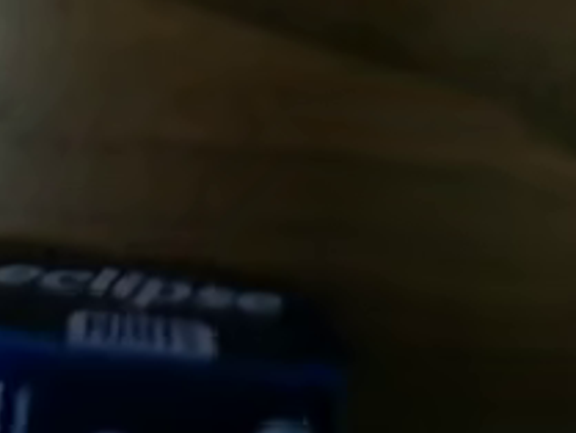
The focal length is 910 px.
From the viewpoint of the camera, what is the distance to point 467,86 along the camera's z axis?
0.101 m

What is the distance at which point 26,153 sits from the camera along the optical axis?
0.309 ft

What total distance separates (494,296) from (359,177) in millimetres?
22

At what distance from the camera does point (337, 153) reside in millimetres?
100

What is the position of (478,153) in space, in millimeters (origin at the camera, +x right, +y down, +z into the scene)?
(20, -7, 103)

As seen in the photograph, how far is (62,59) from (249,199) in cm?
2.5

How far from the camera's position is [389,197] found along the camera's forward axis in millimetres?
103

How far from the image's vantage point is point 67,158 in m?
0.095

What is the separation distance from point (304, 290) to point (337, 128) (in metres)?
0.019

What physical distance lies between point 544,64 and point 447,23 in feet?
0.038

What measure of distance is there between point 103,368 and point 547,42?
58 mm

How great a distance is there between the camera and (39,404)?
7.8 cm

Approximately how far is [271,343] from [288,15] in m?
0.034

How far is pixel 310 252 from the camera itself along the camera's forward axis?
0.103 meters

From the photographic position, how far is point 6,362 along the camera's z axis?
0.077 m

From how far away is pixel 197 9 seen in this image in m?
0.093

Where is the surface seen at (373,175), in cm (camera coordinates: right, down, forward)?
(0.9, -0.4, 10.2)

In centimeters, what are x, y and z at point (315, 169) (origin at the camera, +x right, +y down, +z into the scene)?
(0.3, -0.5, 10.0)
